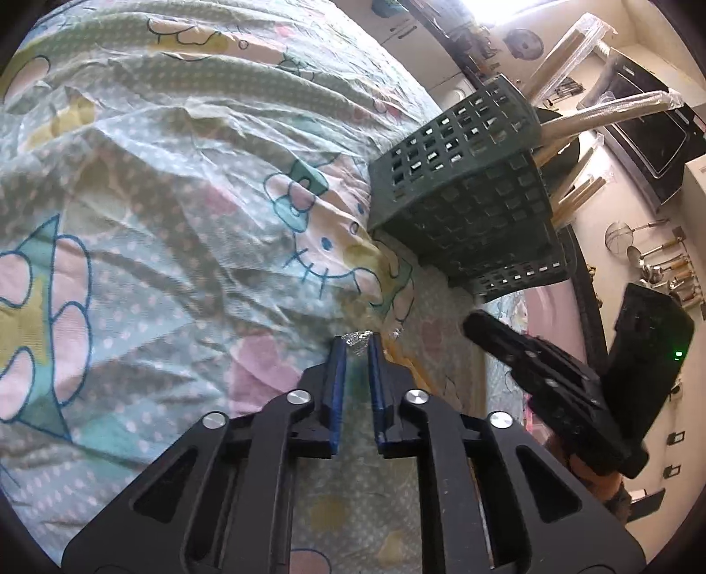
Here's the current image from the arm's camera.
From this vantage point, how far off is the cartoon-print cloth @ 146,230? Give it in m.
Approximately 0.071 metres

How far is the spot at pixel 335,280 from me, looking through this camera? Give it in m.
Approximately 0.130 metres

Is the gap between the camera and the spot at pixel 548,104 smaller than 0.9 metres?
No

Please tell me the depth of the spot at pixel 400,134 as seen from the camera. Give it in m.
Approximately 0.241 metres

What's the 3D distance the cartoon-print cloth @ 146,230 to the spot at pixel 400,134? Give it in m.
Approximately 0.243 metres

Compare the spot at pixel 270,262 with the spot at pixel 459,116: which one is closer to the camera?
The spot at pixel 270,262

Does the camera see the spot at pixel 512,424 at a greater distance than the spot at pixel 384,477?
No

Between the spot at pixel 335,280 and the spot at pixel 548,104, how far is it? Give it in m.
Approximately 2.145 metres

